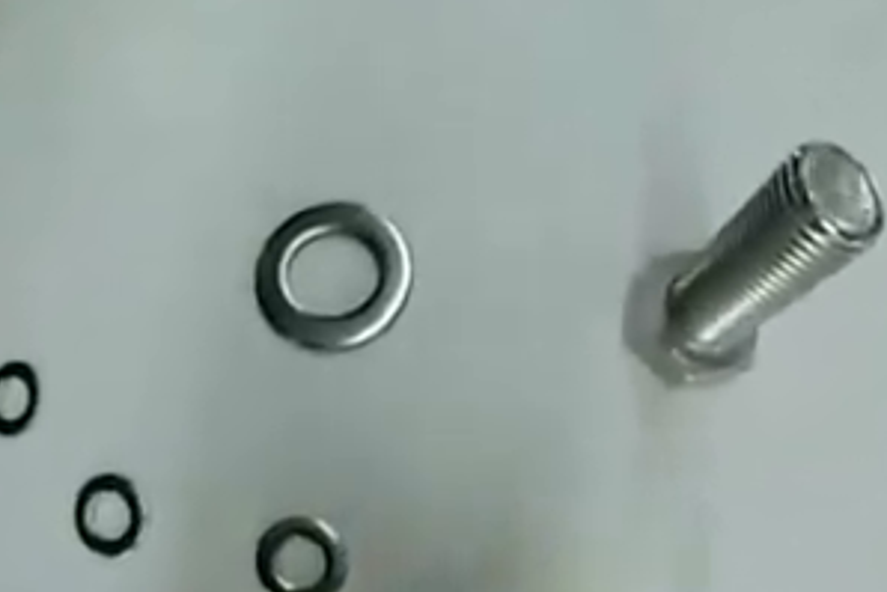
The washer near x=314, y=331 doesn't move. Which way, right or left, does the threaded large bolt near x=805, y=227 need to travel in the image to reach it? left
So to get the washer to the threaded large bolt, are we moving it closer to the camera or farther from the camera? closer
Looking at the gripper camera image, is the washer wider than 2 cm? Yes.
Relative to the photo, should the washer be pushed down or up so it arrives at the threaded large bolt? up
